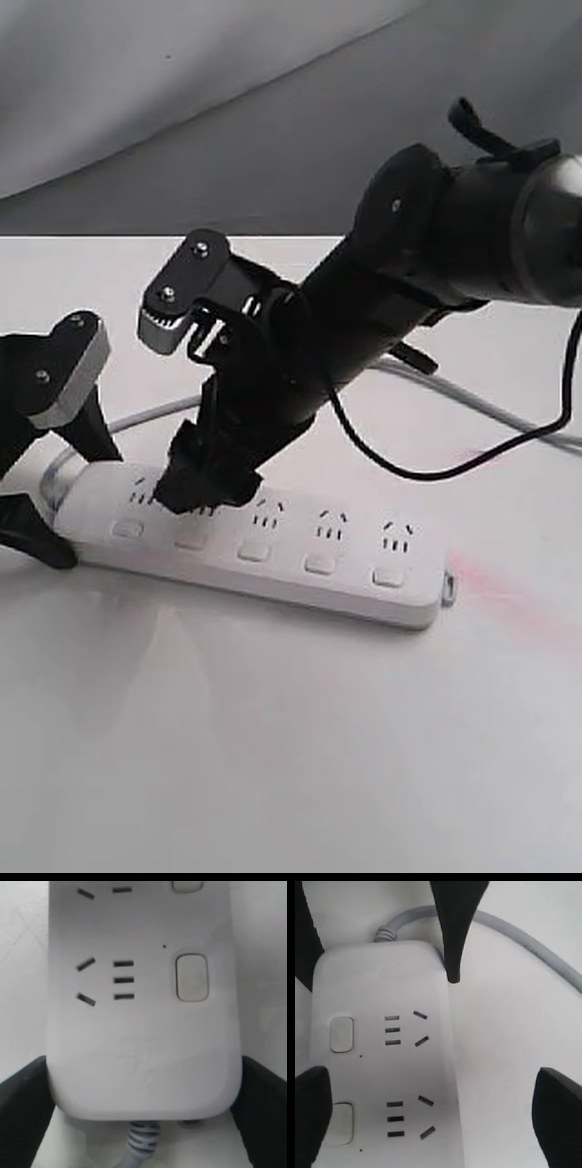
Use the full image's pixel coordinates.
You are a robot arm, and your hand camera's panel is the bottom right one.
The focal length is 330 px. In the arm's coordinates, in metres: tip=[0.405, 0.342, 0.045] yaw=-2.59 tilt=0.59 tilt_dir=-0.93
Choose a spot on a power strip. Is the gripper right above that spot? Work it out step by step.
Power strip: at (388, 1070)
Spot straight below the gripper: (433, 1104)
Error right in the image ≈ -0.021 m
Error up in the image ≈ 0.014 m
Image right, in the arm's axes = (cos(yaw), sin(yaw)) = (cos(-2.59), sin(-2.59)) = (-0.852, -0.524)
Image up, in the arm's axes = (-sin(yaw), cos(yaw)) = (0.524, -0.852)
Move = error right × image right + error up × image up = -0.021 × (-0.852, -0.524) + 0.014 × (0.524, -0.852) = (0.025, -0.001) m
Target = tip + move = (0.405, 0.342) + (0.025, -0.001) = (0.430, 0.341) m
Distance to move = √(0.025² + (-0.001)²) = 0.025 m
Lined up (within 0.02 m)? 0.025 ≥ 0.02, so no
